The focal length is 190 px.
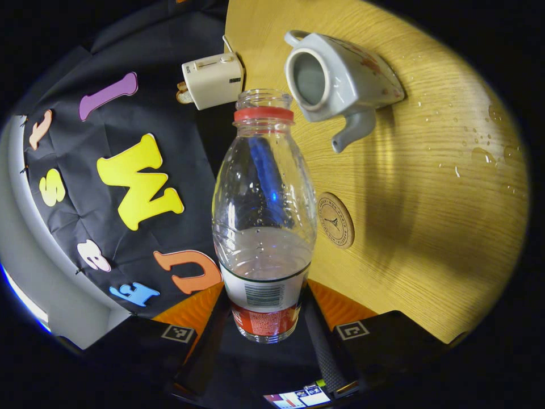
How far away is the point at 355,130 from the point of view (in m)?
0.10

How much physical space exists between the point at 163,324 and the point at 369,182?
0.724 feet

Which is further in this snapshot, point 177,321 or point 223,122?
point 223,122

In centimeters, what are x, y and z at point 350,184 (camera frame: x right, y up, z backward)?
(9.7, 2.9, -21.0)

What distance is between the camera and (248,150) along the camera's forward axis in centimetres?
8.7

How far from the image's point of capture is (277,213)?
0.289ft

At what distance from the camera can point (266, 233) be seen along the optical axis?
88 mm

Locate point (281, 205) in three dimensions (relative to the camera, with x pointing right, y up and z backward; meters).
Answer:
(0.005, 0.000, -0.088)

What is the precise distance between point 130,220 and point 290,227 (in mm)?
722

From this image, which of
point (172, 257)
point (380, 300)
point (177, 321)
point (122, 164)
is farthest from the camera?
point (172, 257)

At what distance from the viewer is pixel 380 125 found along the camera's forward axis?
125 mm

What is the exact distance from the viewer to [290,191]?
90 mm

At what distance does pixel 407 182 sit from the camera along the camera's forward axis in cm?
12.4

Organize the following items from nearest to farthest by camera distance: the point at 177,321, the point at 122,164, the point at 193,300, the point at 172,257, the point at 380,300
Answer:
the point at 177,321 < the point at 193,300 < the point at 380,300 < the point at 122,164 < the point at 172,257

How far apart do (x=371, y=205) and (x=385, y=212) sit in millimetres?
23

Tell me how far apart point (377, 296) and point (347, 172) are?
221 millimetres

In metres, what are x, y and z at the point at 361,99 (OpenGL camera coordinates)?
(0.044, 0.059, -0.067)

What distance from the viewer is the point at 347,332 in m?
0.06

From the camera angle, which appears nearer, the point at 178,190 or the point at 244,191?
the point at 244,191

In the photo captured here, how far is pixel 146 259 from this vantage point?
0.62 metres

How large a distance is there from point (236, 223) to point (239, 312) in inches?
3.18

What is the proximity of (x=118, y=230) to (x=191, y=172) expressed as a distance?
0.44 meters

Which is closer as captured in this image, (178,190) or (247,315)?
(247,315)
